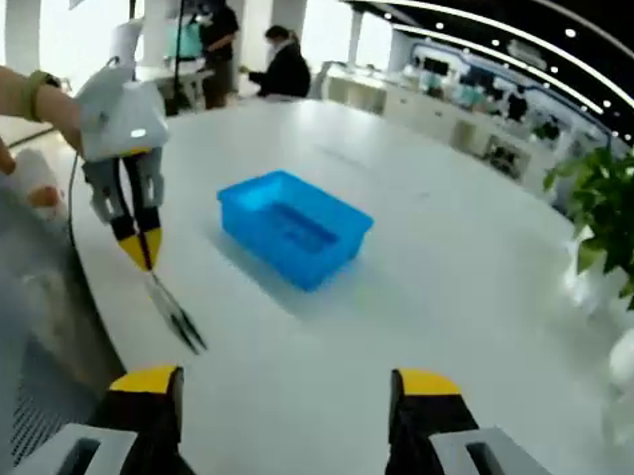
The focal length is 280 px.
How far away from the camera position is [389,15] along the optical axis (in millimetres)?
4725

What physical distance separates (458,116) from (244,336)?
2.77 meters

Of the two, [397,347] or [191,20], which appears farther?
[191,20]

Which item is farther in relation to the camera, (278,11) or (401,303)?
(278,11)

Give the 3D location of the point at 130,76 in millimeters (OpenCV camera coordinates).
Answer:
(-138, -123, 154)

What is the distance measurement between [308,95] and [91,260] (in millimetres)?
2161

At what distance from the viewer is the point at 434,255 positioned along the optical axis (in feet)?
1.35

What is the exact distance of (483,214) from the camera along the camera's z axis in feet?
1.88

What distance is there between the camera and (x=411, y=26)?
15.481 ft

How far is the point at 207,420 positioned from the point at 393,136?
96.0 cm

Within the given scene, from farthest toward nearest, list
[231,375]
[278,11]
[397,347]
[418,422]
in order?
[278,11] > [397,347] > [231,375] > [418,422]

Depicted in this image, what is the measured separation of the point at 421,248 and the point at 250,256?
0.26 metres

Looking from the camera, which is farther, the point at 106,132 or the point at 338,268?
the point at 338,268

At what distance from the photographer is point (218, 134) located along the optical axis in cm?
66.6

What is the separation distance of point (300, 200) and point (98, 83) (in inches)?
12.17

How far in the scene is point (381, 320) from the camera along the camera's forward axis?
0.970 ft

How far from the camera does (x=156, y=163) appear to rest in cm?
23.6

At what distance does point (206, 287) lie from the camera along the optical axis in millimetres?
285

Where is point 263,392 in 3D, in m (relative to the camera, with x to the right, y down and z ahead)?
(-0.042, 0.132, 0.210)

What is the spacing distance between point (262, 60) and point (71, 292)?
4238 mm

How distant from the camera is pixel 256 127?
749 mm

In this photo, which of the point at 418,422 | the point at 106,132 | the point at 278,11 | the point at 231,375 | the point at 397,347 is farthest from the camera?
the point at 278,11

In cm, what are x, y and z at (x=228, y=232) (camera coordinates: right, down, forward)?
(-11.7, -0.6, 36.4)
